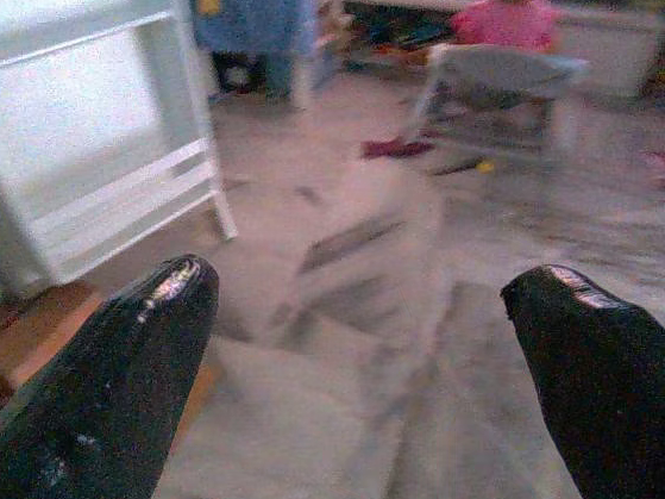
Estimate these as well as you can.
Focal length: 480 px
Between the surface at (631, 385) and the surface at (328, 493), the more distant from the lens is the surface at (328, 493).
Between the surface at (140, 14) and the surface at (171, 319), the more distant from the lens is the surface at (140, 14).
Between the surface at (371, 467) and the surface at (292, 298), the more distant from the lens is the surface at (292, 298).
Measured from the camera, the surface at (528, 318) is 9 cm away.
